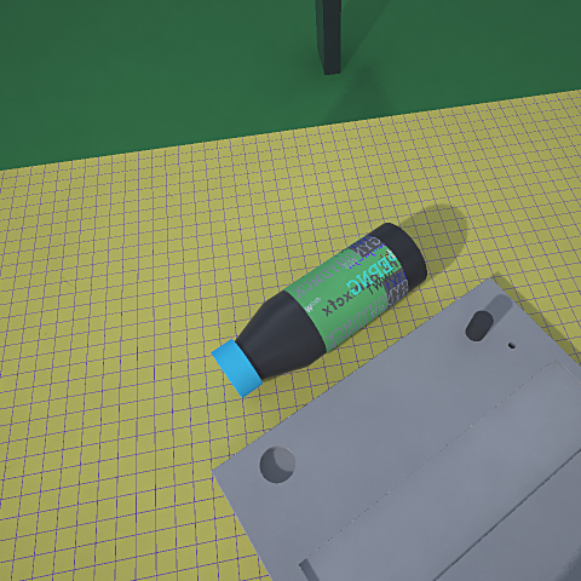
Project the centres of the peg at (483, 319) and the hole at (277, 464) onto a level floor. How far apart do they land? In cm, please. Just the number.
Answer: 13.5
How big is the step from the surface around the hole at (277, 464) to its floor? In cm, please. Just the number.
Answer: 0.7
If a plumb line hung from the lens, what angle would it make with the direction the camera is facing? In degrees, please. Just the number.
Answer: 29
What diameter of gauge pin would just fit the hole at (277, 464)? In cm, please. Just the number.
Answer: 1.9
